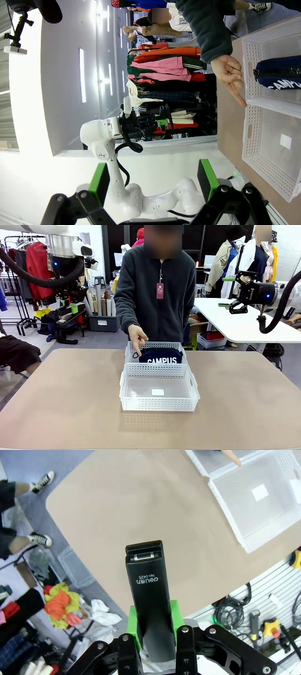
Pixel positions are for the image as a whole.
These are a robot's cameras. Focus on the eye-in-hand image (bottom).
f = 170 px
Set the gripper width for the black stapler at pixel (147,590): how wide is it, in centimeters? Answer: About 2.8 cm.
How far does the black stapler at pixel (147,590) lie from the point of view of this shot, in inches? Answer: About 5.1 in.
